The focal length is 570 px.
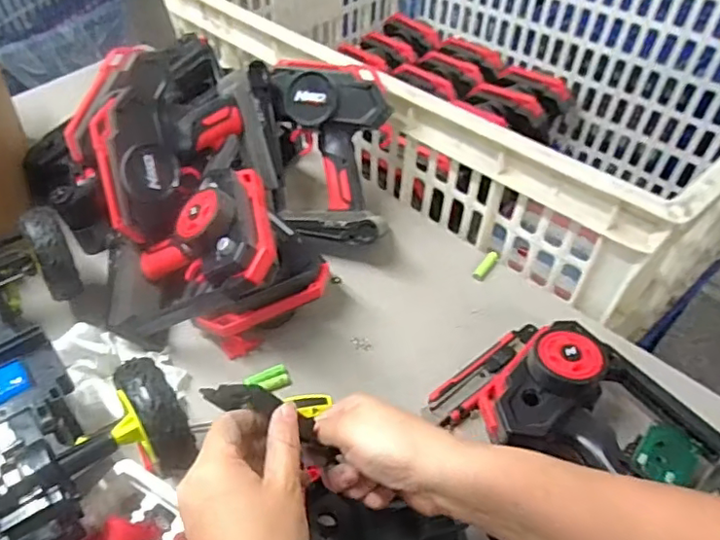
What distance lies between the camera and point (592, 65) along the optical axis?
1.154 m

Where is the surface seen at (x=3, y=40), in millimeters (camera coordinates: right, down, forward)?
(-1101, -709, 1680)

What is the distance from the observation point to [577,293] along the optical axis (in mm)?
651

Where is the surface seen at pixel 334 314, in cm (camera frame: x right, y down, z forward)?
(-3.0, 4.9, 62.0)

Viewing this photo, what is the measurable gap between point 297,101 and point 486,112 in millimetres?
571

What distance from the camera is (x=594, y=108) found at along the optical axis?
3.909 ft

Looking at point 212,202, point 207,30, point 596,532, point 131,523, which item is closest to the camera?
point 596,532

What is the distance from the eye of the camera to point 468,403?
534 millimetres

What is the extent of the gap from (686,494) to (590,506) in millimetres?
53

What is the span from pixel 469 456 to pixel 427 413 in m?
0.200

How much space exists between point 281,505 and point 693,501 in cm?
22.0

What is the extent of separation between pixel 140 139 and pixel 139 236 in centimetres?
9.7

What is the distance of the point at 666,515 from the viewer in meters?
0.319

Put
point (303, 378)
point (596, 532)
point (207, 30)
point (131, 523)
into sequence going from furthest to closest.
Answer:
point (207, 30) > point (303, 378) > point (131, 523) > point (596, 532)

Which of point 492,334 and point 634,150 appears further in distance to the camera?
point 634,150

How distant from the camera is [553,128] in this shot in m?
1.269

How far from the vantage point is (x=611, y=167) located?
47.89 inches

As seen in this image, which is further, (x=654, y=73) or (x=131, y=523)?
(x=654, y=73)

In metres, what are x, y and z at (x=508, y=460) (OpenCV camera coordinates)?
(0.081, 0.108, 0.331)

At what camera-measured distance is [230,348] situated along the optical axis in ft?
1.873

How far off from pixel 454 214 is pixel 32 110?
745mm

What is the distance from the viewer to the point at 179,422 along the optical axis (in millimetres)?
393

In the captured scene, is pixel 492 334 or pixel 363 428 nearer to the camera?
pixel 363 428
